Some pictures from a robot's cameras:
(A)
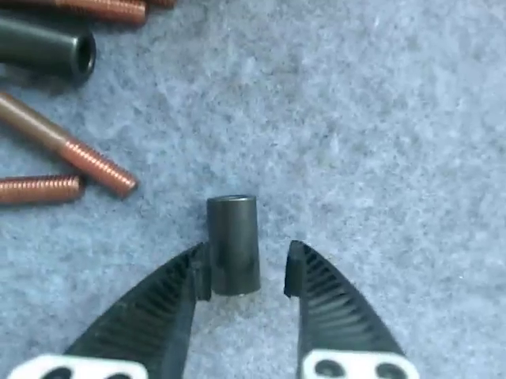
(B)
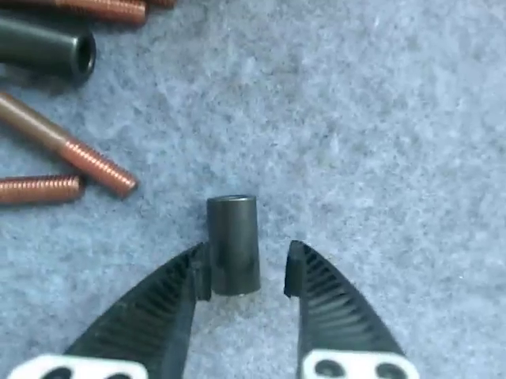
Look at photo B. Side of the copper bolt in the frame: left.
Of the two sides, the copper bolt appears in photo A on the left.
